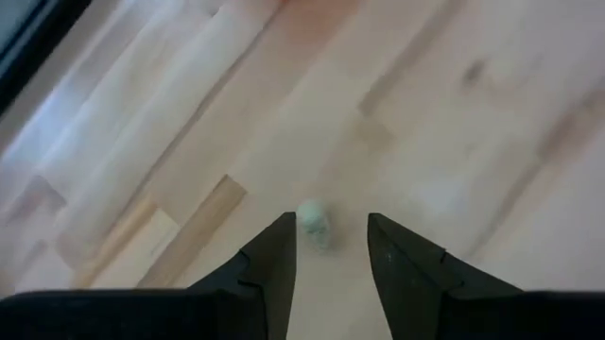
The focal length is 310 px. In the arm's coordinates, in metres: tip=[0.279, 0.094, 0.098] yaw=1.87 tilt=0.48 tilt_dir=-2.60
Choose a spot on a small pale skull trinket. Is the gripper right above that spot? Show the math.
Small pale skull trinket: pixel (313, 225)
Spot straight below the gripper: (339, 218)
Gap right in the image: about -0.018 m
Gap up in the image: about -0.005 m
Image right, in the arm's axes = (cos(yaw), sin(yaw)) = (cos(1.87), sin(1.87)) = (-0.295, 0.956)
Image up, in the arm's axes = (-sin(yaw), cos(yaw)) = (-0.956, -0.295)
Move = gap right * image right + gap up * image up = -0.018 * (-0.295, 0.956) + (-0.005) * (-0.956, -0.295) = (0.010, -0.016) m
New position = tip + move = (0.279, 0.094) + (0.010, -0.016) = (0.289, 0.078) m
Length of the move = sqrt(0.010^2 + (-0.016)^2) = 0.019 m
Lined up (within 0.02 m)? 0.019 < 0.02, so yes
